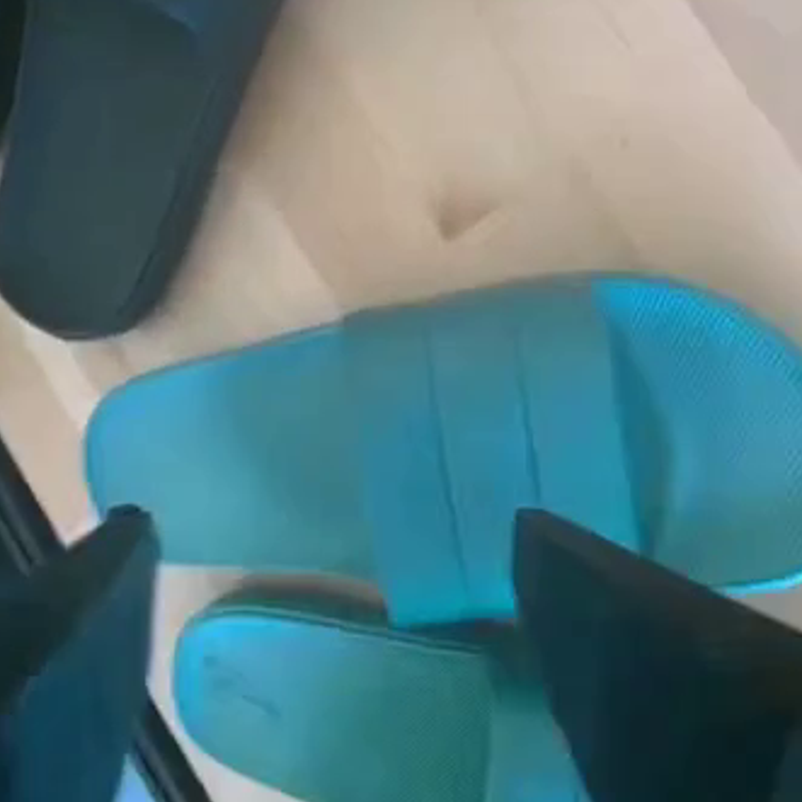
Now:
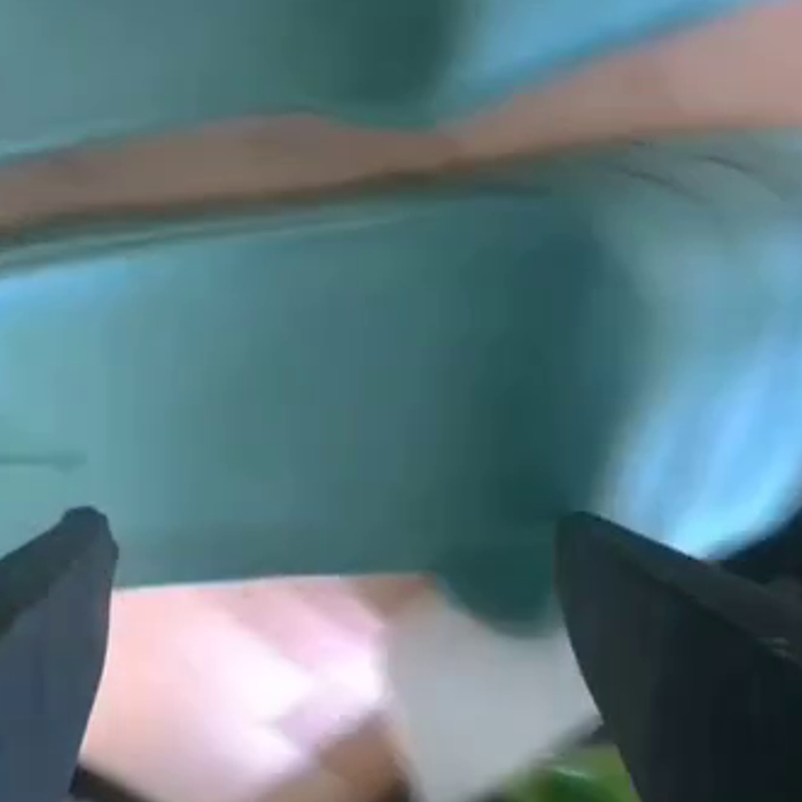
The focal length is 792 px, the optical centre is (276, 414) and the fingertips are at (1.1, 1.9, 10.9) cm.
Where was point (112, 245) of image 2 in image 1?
[317, 621]
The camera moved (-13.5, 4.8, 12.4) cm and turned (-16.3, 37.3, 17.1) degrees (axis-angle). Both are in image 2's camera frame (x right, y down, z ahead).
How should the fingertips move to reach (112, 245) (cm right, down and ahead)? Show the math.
In image 1: (317, 621)
Lens distortion: small
With the camera's turn undone = (317, 621) rotated by (16.3, -37.3, -17.1) degrees = (-212, 465)
Disparity in x = -212 - 112 = -324 px
Pixels from centre = -212 - 276 = -488 px
Depth = (focal length * move right - pixels from centre * move ahead) / disparity = (792 * (-13.5) - (-488) * 12.4) / (-324) = (-10692 - (-6051.2)) / (-324) = -4640.8 / (-324) = 14.3 cm
Right of the camera = (x - centre x) * depth / focal length = (112 - 276) * 14.3 / 792 = -3.0 cm
Down from the camera = (y - centre y) * depth / focal length = (245 - 414) * 14.3 / 792 = -3.1 cm
Offset = (right, down, depth) - fingertips = (-3.0, -3.1, 14.3) - (1.1, 1.9, 10.9) = (-4.1, -5.0, 3.4) cm
Would the fingertips close on that exact spot? no
